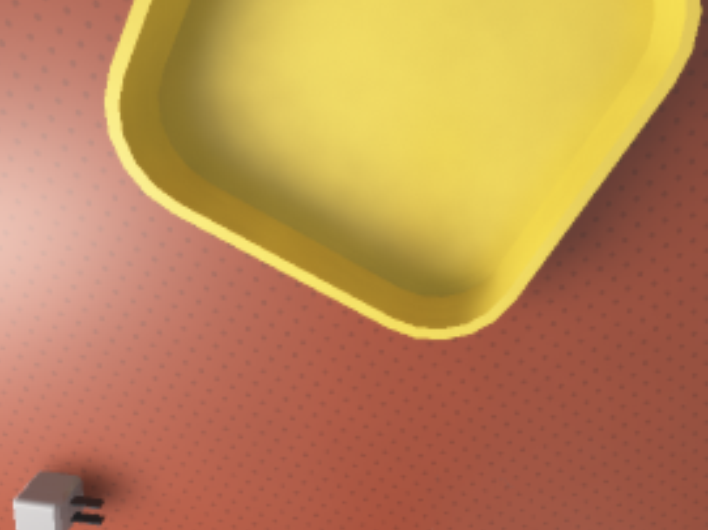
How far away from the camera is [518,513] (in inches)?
13.66

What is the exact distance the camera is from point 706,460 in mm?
316

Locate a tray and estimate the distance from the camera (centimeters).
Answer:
(395, 45), 25.8 centimeters

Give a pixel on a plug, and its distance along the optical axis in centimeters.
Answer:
(53, 505), 35.3 centimeters

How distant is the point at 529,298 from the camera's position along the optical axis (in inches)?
11.60

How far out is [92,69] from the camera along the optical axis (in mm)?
285
